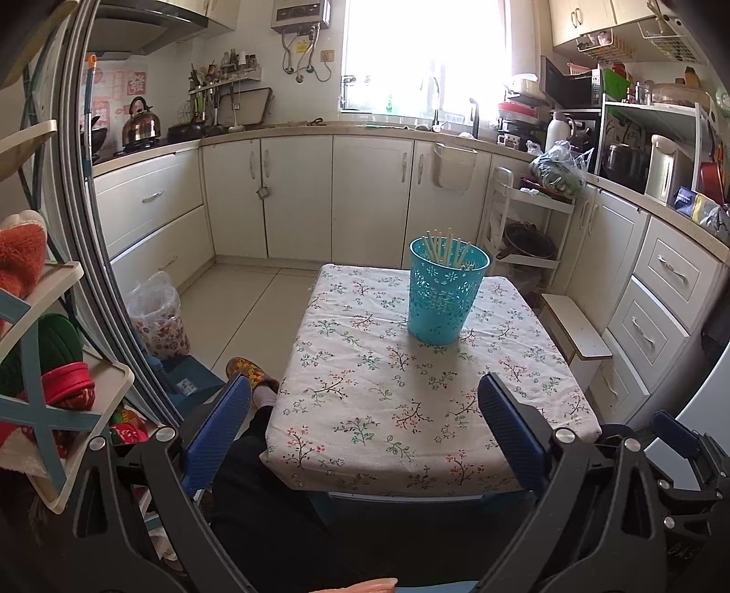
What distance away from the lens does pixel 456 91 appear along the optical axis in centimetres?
139.9

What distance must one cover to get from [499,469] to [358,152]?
1268 millimetres

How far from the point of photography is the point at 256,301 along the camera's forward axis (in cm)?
129.4

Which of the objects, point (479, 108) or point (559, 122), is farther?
point (479, 108)

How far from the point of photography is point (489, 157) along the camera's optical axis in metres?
1.103

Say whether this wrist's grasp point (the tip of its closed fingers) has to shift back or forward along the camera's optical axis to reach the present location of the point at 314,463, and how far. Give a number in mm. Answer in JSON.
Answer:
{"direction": "forward", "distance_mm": 157}

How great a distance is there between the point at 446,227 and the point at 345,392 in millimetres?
1135

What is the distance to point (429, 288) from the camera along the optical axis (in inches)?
16.87

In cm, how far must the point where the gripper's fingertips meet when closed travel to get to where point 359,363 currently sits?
31.6

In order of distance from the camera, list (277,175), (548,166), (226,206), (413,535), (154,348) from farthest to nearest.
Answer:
(226,206) > (277,175) > (548,166) > (154,348) > (413,535)

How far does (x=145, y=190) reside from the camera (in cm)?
87.5

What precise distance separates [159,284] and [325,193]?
85.8cm

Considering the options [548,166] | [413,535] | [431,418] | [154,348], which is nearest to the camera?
[431,418]

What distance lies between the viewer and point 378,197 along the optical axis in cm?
128.1

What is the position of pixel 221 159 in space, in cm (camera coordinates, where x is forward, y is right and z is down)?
(121.0, -73.6, -71.2)

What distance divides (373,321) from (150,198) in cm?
113.6

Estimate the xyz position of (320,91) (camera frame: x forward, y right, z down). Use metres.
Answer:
(1.437, -0.274, -1.301)

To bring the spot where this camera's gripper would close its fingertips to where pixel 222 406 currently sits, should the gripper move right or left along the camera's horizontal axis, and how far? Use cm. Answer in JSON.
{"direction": "left", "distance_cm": 5.0}

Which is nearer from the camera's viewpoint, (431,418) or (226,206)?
(431,418)

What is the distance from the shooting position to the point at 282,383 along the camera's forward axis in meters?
0.391

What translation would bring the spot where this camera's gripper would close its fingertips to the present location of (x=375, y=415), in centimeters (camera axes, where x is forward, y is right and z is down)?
(22.3, 1.7, 12.5)

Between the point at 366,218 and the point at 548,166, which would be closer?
the point at 548,166

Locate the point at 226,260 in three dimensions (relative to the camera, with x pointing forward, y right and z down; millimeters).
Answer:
(1549, -823, -215)

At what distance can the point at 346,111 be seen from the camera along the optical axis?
1.519 m

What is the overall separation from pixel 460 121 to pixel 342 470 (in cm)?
193.1

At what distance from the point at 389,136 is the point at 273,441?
1.235 meters

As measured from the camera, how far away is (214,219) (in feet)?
4.611
